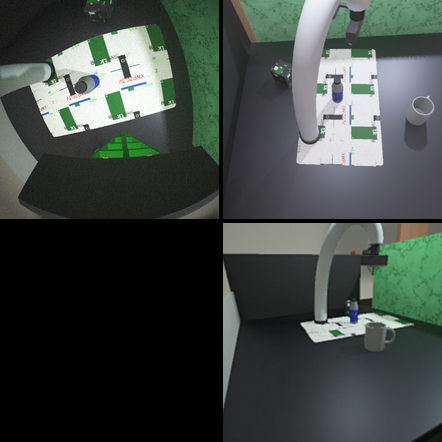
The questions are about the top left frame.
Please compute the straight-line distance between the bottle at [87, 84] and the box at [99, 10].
0.234 m

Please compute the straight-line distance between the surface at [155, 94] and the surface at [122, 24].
0.299 m

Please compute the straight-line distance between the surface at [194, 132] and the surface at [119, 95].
0.675 m

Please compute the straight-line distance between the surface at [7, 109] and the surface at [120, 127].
0.726 m

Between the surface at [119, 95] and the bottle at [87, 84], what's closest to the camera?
the bottle at [87, 84]

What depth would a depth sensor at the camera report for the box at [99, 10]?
0.214 m

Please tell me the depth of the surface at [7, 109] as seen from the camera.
0.466 m

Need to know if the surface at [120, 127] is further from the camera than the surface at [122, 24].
yes

